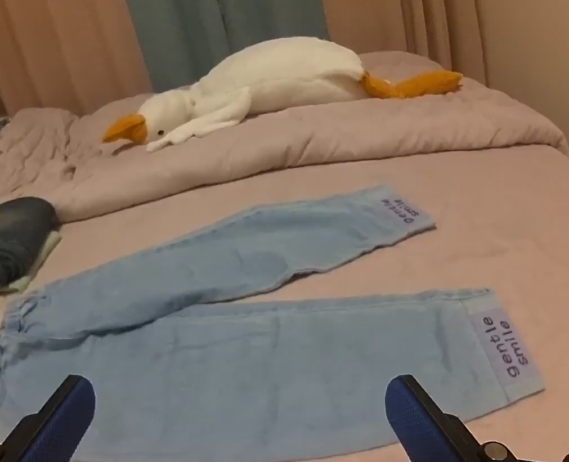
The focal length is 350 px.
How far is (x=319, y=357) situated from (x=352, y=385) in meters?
0.04

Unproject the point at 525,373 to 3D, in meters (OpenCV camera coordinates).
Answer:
(0.210, 0.109, 0.227)

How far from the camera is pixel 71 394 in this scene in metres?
0.08

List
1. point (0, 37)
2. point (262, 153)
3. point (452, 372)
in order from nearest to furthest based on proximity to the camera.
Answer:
point (452, 372) < point (262, 153) < point (0, 37)

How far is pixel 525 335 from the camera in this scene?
0.850ft

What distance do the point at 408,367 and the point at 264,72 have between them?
0.70 m

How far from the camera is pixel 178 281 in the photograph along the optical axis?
16.32 inches

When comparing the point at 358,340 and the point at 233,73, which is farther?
the point at 233,73

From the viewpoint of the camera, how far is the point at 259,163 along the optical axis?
64.7 centimetres

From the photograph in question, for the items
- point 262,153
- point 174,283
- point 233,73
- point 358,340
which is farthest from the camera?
point 233,73

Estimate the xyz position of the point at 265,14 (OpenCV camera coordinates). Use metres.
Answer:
(-0.048, -0.860, 1.193)

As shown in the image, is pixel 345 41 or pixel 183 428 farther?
pixel 345 41

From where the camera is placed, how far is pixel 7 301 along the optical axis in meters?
0.47

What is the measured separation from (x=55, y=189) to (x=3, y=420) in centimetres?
54.1

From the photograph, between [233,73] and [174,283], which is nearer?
[174,283]

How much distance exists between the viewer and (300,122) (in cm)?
66.8

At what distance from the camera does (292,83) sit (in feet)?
2.46

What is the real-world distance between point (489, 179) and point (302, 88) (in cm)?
44.9

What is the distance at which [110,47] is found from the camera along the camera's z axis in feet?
3.89

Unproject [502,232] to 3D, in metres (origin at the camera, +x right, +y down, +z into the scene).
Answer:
(0.288, -0.007, 0.397)

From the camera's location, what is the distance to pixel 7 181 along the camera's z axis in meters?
0.81

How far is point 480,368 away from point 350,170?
432 millimetres

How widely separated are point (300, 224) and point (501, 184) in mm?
347
